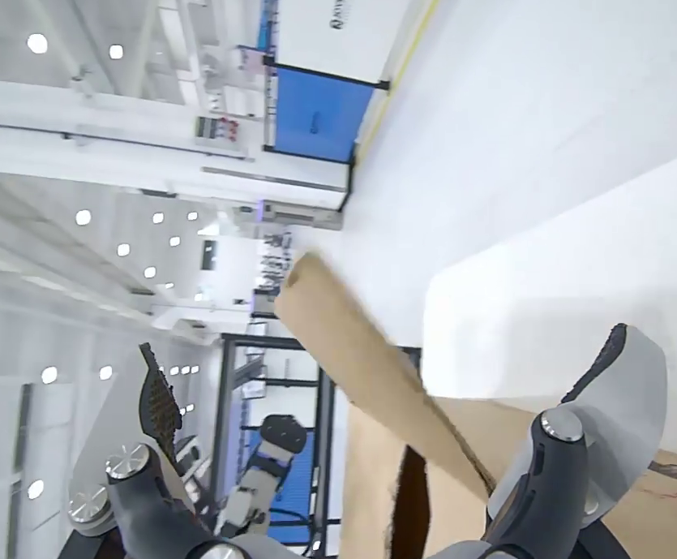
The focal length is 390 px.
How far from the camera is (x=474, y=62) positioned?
6.857ft

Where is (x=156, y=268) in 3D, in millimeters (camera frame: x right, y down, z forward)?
(-2651, -115, 5877)

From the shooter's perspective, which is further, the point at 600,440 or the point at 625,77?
the point at 625,77

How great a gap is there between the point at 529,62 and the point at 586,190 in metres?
0.735

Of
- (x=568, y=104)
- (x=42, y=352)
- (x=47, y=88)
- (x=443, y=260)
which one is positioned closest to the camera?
(x=568, y=104)

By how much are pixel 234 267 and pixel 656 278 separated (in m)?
5.762

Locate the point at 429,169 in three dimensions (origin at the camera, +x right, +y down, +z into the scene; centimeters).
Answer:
(56.8, -72.1, 262.6)

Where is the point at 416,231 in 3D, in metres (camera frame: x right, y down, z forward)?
(0.502, -0.319, 2.737)

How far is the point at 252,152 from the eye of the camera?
4.298 m

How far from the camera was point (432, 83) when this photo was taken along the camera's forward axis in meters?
2.724

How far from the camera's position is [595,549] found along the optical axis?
7.2 centimetres

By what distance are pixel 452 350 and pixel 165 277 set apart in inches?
238.09

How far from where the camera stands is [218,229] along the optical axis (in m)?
5.841

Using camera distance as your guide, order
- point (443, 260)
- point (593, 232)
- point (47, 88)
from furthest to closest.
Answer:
point (47, 88) > point (443, 260) > point (593, 232)

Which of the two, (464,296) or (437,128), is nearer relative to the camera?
(464,296)

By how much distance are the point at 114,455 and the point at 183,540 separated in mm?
28

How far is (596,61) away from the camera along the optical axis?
46.72 inches

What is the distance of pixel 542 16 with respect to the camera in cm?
150.6

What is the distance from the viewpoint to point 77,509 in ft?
0.256

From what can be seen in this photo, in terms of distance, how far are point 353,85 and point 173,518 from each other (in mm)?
4131

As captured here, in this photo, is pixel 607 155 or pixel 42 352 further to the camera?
pixel 42 352

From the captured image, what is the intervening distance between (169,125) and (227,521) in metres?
4.310

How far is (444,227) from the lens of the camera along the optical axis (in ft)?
7.434
